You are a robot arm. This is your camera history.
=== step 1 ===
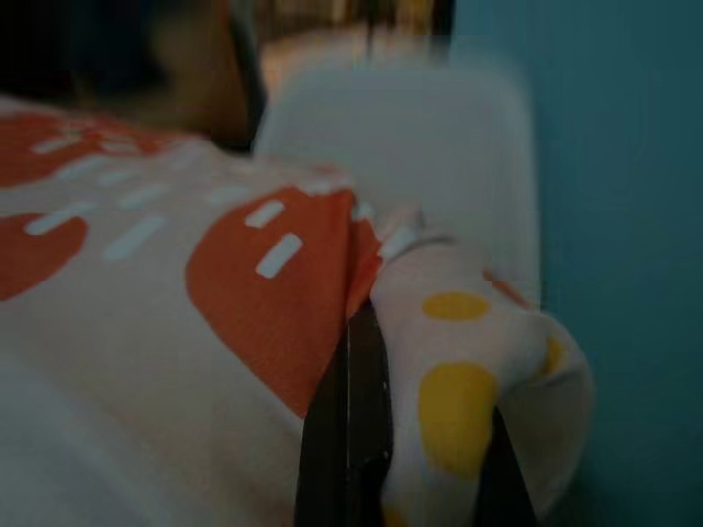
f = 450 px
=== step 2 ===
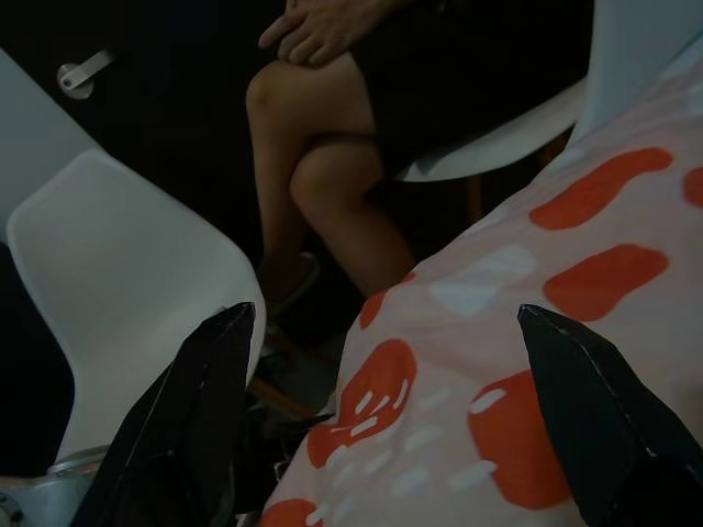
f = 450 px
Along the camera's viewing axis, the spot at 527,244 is 0.200 metres out.
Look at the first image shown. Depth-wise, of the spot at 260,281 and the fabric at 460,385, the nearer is the fabric at 460,385.
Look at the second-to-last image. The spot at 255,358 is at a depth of 0.093 metres.
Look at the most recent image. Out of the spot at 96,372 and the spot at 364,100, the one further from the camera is the spot at 96,372.
